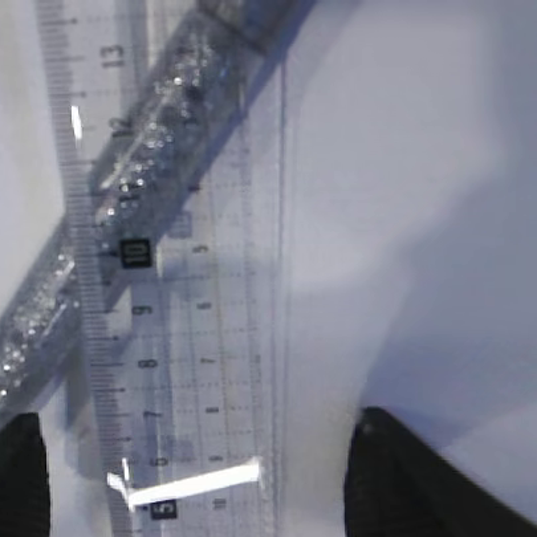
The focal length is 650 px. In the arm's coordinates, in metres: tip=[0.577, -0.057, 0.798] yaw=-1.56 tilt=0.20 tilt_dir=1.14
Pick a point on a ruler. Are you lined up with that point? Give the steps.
Ruler: at (224, 439)
Where the gripper would land: (195, 426)
Offset right in the image ≈ 0.006 m
Offset up in the image ≈ -0.003 m
Image right, in the arm's axes = (cos(yaw), sin(yaw)) = (cos(-1.56), sin(-1.56)) = (0.011, -1.000)
Image up, in the arm's axes = (-sin(yaw), cos(yaw)) = (1.000, 0.011)
Move = offset right × image right + offset up × image up = 0.006 × (0.011, -1.000) + (-0.003) × (1.000, 0.011) = (-0.003, -0.006) m
Target = tip + move = (0.577, -0.057) + (-0.003, -0.006) = (0.574, -0.063) m
Distance to move = √((-0.003)² + (-0.006)²) = 0.007 m
Lined up (within 0.02 m)? 0.007 < 0.02, so yes
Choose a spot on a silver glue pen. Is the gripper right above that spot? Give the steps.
Silver glue pen: at (45, 308)
Where the gripper would land: (195, 426)
Offset right in the image ≈ -0.026 m
Offset up in the image ≈ 0.023 m
Image right, in the arm's axes = (cos(yaw), sin(yaw)) = (cos(-1.56), sin(-1.56)) = (0.011, -1.000)
Image up, in the arm's axes = (-sin(yaw), cos(yaw)) = (1.000, 0.011)
Move = offset right × image right + offset up × image up = -0.026 × (0.011, -1.000) + 0.023 × (1.000, 0.011) = (0.023, 0.026) m
Target = tip + move = (0.577, -0.057) + (0.023, 0.026) = (0.600, -0.031) m
Distance to move = √(0.023² + 0.026²) = 0.035 m
Lined up (within 0.02 m)? 0.035 ≥ 0.02, so no
